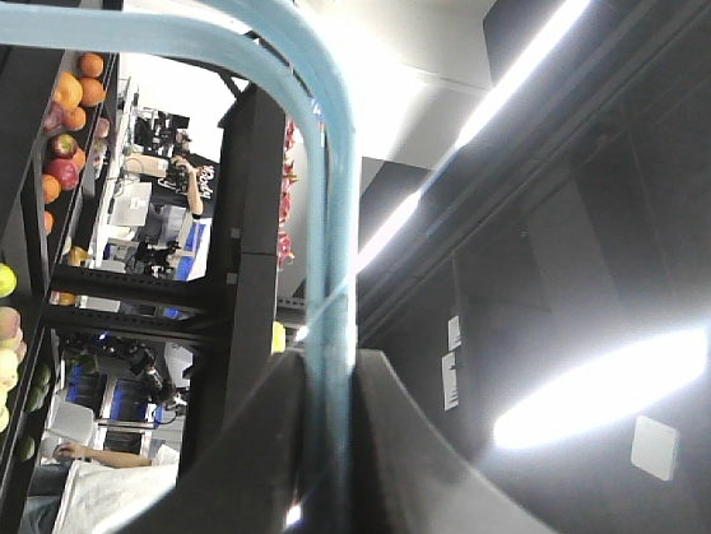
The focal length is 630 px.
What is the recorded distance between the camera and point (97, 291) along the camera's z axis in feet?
6.018

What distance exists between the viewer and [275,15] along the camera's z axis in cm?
10.3

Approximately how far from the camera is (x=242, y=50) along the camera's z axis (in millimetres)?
131

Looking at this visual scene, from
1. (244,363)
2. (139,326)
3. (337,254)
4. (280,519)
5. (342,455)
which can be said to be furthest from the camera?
(139,326)

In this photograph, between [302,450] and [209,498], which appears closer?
[209,498]

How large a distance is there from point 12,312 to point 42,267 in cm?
21.1

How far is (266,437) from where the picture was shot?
8.6 centimetres

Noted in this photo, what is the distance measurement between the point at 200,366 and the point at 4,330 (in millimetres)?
823

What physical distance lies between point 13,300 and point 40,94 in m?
0.545

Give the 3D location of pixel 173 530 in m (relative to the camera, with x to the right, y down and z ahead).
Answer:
(-0.018, 0.027, 0.064)

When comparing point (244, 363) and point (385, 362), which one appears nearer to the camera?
point (385, 362)

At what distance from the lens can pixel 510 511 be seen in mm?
73

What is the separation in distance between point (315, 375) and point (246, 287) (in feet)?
4.887

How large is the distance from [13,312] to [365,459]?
1.482 metres

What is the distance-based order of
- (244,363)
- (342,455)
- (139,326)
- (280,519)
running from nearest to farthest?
(280,519) < (342,455) < (244,363) < (139,326)

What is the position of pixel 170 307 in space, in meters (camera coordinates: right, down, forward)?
(-0.567, 0.125, 1.915)

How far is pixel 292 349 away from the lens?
0.384 ft

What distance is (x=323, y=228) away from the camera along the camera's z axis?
0.116m

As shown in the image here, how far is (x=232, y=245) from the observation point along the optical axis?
65.18 inches

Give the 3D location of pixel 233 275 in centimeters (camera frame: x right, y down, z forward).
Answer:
(-30.5, 2.2, 156.7)

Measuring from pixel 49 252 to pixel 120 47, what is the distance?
5.715 ft

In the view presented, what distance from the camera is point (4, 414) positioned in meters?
1.443

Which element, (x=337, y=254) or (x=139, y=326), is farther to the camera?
(x=139, y=326)
